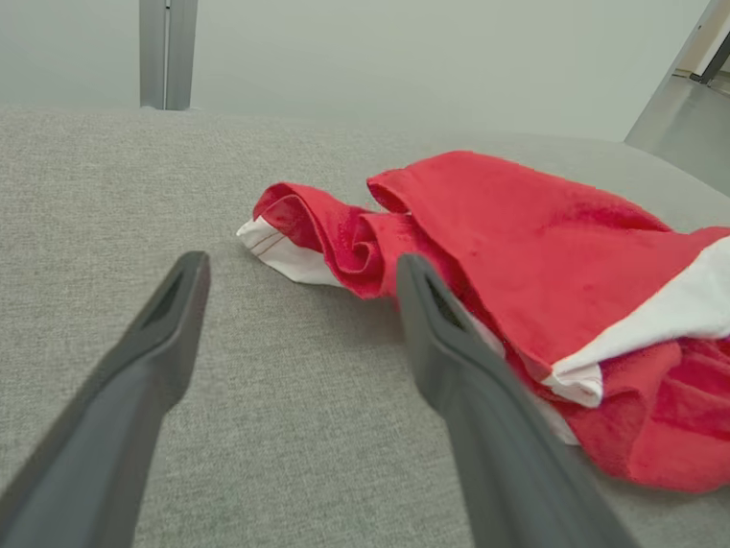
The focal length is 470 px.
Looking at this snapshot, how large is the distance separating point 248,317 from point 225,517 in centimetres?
8.5

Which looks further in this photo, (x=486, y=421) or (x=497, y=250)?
(x=497, y=250)

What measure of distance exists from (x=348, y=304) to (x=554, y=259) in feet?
0.356

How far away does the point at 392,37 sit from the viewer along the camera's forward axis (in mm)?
719

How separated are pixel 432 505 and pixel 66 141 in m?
0.296

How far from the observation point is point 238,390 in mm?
184

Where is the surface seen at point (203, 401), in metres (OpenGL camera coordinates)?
(-0.062, -0.049, -0.176)

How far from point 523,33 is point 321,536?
2.831ft

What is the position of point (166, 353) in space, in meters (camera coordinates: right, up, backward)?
(-0.033, -0.013, -0.075)

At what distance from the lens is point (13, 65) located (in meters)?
0.522

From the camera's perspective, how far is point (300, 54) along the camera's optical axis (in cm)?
67.3

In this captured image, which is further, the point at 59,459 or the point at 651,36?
the point at 651,36

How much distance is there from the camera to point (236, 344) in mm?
199

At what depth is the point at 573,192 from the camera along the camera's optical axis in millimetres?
288

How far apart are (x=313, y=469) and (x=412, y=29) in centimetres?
71.5

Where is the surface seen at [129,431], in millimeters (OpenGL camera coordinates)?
(-34, -23, -64)

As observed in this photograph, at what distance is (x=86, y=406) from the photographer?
63mm

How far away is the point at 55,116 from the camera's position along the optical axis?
1.015 ft

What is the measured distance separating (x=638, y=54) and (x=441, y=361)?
109.7 cm

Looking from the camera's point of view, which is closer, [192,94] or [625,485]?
[625,485]

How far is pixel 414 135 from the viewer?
452mm

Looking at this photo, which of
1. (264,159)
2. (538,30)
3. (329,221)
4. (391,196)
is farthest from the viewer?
(538,30)

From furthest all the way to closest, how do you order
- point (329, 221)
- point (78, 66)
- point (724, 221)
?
point (78, 66) > point (724, 221) > point (329, 221)
